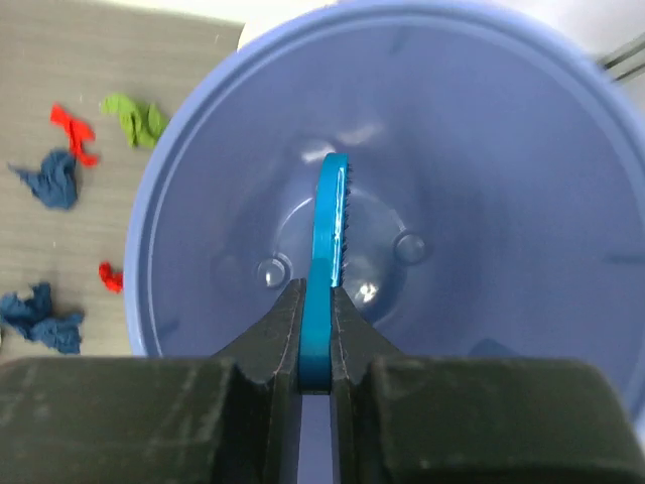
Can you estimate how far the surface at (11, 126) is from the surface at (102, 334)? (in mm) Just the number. 240
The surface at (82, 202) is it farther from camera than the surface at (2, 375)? Yes
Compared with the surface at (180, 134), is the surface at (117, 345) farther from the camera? Yes
